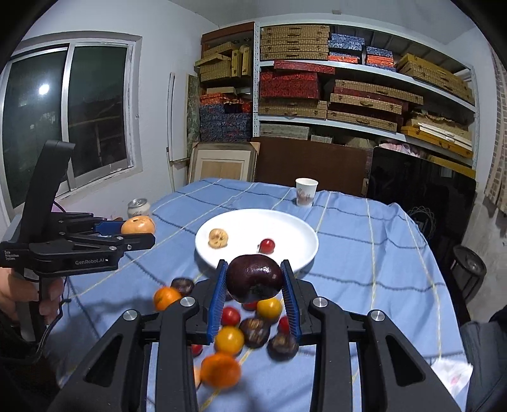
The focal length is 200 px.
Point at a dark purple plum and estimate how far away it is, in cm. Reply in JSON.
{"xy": [255, 279], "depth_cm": 10.2}
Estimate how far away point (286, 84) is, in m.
1.13
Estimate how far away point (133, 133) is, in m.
1.21
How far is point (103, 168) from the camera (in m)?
1.09
